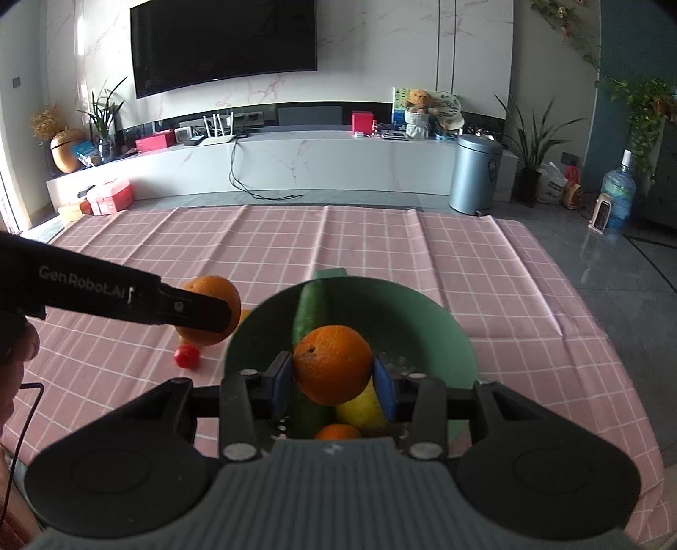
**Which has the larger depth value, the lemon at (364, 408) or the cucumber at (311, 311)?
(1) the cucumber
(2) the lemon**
1

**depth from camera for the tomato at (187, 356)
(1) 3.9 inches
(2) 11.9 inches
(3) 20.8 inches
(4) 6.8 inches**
2

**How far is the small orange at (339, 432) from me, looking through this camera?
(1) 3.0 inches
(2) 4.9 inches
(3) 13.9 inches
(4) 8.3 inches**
4

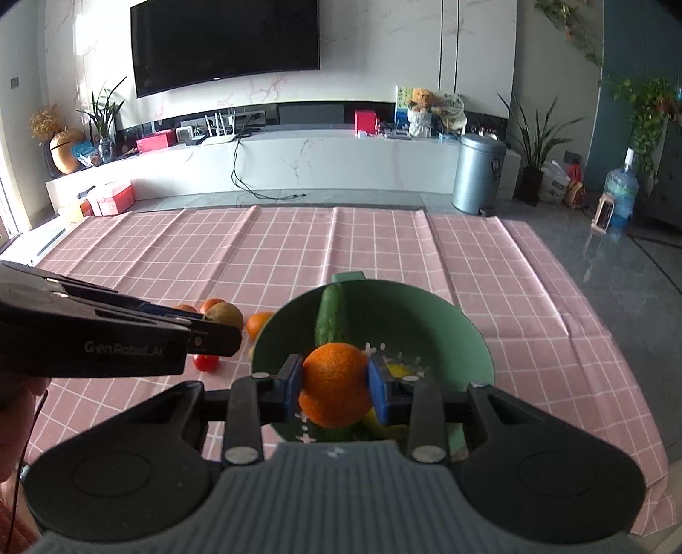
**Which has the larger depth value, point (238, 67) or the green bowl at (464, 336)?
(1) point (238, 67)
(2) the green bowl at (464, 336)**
1

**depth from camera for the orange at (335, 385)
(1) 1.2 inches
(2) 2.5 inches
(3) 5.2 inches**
3

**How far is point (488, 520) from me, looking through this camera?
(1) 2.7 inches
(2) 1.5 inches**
2

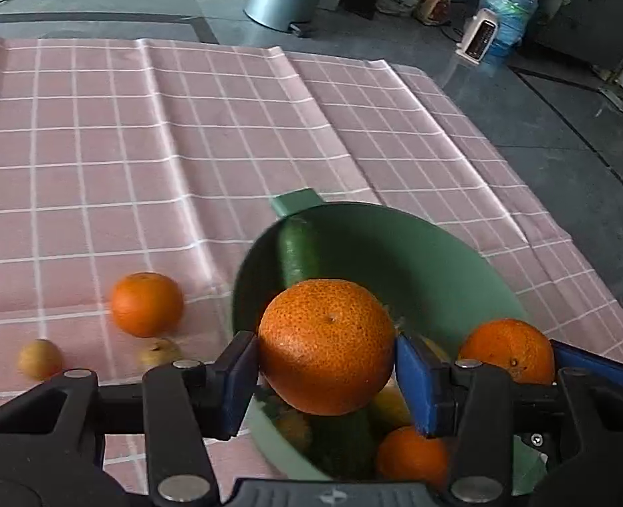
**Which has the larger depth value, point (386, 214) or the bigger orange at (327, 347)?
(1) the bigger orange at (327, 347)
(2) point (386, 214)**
2

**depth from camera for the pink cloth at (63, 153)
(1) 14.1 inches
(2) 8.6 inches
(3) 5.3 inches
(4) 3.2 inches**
1

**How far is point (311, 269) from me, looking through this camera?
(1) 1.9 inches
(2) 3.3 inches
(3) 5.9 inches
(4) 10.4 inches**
4

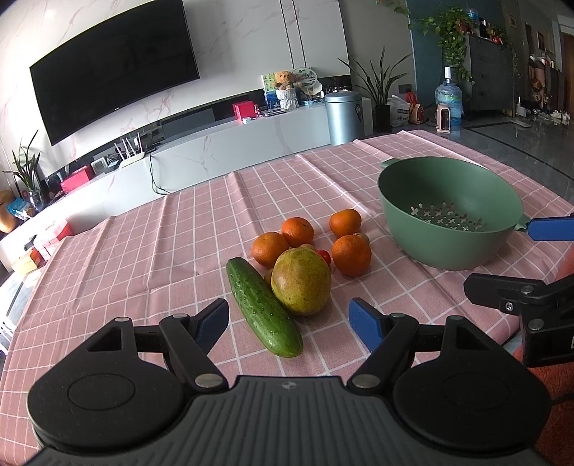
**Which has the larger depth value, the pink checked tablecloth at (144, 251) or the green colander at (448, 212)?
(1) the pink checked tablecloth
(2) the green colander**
1

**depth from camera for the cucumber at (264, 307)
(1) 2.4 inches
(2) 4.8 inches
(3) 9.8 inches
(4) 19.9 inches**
3

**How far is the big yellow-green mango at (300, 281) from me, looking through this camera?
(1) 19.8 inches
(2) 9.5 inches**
2

